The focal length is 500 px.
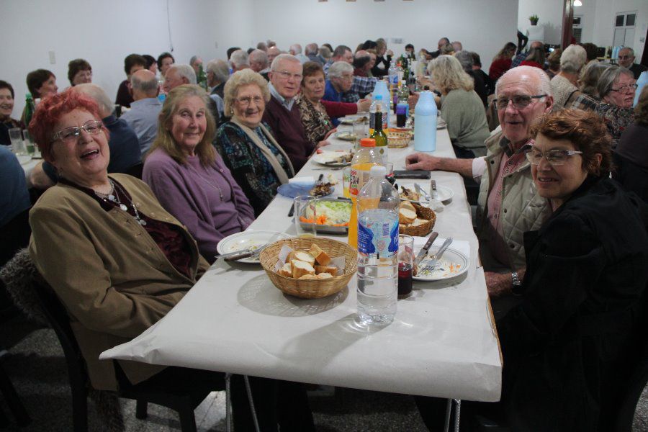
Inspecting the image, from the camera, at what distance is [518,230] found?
1840 mm

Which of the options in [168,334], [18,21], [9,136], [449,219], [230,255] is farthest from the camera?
[18,21]

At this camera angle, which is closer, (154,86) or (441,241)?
(441,241)

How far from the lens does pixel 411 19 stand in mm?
13102

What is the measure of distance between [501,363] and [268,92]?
227 cm

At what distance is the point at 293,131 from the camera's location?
3.40 metres

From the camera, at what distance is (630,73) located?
342cm

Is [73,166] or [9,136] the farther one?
[9,136]

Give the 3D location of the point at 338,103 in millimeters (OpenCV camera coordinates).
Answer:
(132, -1059, 4660)

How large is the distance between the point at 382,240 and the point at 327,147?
2.26m

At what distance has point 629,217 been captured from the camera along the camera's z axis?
124cm

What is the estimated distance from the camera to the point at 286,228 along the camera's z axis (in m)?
1.79

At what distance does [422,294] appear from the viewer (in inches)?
50.5

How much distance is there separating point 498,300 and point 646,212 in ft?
1.73

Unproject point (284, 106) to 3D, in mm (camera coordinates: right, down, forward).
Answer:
(-271, -759, 3428)

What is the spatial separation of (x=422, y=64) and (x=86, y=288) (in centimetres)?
662

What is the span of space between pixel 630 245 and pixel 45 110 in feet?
5.52

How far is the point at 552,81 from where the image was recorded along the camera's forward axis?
4500 millimetres

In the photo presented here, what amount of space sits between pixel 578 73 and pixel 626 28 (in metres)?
8.92

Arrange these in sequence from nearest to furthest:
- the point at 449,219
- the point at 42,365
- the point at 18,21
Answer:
the point at 449,219, the point at 42,365, the point at 18,21

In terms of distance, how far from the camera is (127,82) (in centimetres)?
627

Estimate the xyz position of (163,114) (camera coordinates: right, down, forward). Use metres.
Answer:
(-0.68, -0.43, 2.10)
